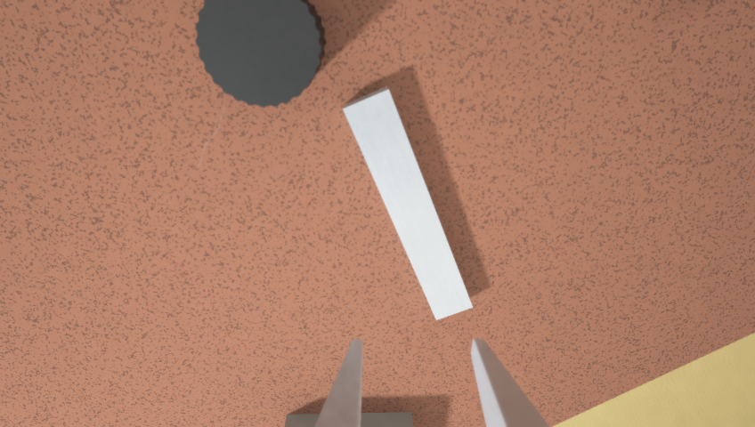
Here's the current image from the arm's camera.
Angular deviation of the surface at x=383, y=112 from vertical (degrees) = 90
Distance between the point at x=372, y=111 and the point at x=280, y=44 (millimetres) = 38
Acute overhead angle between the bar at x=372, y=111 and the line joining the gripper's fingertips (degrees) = 68
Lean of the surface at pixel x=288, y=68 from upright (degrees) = 90
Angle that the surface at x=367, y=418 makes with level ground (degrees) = 90
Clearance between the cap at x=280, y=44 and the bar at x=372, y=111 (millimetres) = 13
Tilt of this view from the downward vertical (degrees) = 26
